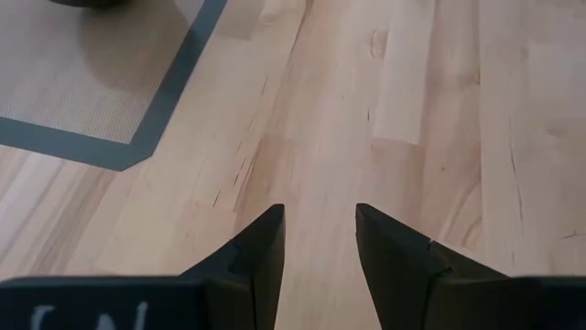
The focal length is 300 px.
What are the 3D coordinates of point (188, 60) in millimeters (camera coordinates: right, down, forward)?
(-108, -109, 298)

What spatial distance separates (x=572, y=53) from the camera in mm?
292

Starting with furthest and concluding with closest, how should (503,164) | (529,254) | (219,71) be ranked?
1. (219,71)
2. (503,164)
3. (529,254)

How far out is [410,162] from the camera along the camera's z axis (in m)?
0.247

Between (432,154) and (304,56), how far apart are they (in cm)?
15.4

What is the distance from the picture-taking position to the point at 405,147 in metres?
0.253

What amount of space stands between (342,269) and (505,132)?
188 mm

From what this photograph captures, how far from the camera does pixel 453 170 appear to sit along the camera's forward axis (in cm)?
24.4

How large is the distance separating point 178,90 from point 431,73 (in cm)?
24.5

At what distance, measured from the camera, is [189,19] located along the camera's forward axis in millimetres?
321

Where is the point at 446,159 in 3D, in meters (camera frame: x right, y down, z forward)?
(0.127, -0.008, 0.248)

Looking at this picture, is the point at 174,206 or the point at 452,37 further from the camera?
the point at 452,37

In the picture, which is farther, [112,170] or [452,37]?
[452,37]

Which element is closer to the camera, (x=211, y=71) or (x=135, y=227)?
(x=135, y=227)

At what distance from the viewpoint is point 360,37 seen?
0.305m

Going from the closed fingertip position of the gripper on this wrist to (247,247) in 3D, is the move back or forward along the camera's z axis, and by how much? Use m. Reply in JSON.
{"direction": "back", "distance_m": 0.038}

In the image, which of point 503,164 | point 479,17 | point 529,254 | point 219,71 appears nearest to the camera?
point 529,254

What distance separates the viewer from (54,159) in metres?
0.257

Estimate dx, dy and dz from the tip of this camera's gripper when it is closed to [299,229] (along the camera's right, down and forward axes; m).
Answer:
(-0.007, 0.028, 0.118)

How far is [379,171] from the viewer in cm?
24.4

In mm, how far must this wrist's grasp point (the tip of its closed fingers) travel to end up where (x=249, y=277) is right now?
54

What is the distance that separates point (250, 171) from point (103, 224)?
122mm

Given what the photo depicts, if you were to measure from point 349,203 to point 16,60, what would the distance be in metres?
0.365

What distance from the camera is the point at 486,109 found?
267mm

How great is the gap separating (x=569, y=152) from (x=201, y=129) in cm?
31.7

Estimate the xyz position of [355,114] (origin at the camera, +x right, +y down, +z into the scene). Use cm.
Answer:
(5.4, -4.9, 26.7)

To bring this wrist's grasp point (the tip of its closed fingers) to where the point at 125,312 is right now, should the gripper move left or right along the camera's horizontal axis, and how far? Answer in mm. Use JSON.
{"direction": "left", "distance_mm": 31}
